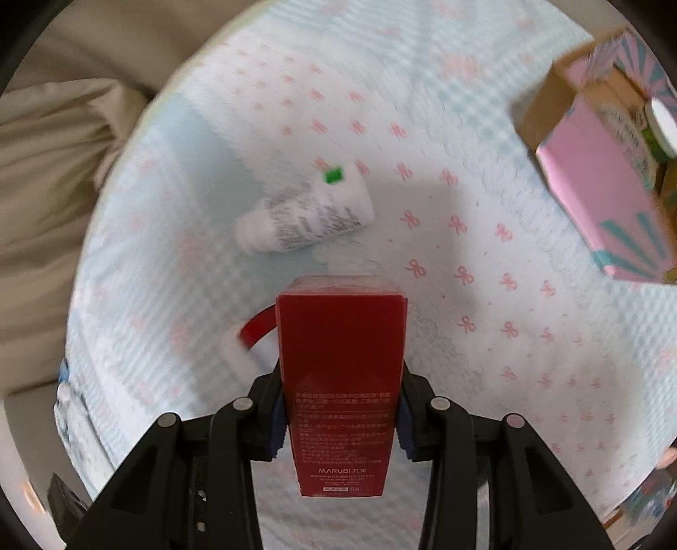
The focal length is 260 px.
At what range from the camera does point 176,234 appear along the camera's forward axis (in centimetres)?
26.3

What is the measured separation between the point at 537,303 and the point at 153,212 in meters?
0.444

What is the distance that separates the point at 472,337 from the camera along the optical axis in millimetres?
184

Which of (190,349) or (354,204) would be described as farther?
(190,349)

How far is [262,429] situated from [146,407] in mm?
395

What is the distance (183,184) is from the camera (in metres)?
0.260

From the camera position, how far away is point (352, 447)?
89 mm

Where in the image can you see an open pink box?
(609, 178)

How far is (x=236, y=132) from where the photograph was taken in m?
0.238

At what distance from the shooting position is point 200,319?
253mm

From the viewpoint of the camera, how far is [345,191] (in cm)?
18.3

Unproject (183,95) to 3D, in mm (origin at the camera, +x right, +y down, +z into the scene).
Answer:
(-246, -299, 267)

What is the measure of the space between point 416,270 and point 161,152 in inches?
14.90

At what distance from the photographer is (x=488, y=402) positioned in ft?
0.590

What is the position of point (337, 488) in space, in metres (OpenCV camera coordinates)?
(-0.002, 0.092, 0.093)

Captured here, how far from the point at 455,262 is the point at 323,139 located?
0.157 metres

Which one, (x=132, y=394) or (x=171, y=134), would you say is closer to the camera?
(x=171, y=134)

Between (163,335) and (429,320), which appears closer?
(429,320)

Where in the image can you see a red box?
(342, 389)
